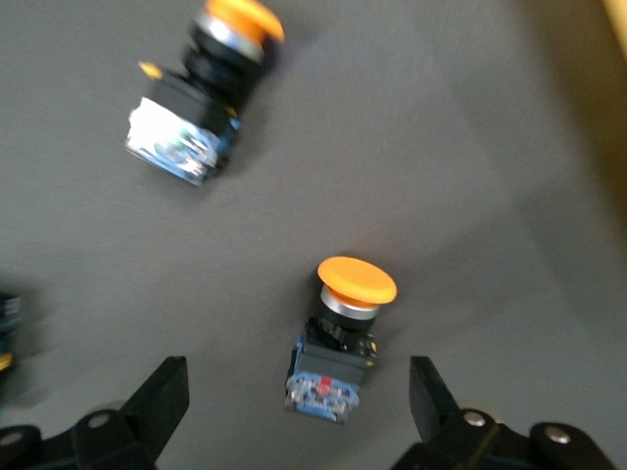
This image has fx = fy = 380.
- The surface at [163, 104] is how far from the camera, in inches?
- about 6.1 inches
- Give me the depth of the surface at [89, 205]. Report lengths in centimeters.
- about 19.5 centimeters
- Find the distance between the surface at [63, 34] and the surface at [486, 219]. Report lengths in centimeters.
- about 22.6 centimeters
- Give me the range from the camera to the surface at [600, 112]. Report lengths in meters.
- about 0.182 meters
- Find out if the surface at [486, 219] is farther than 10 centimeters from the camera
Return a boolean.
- true
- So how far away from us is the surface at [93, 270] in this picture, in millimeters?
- about 204 millimeters
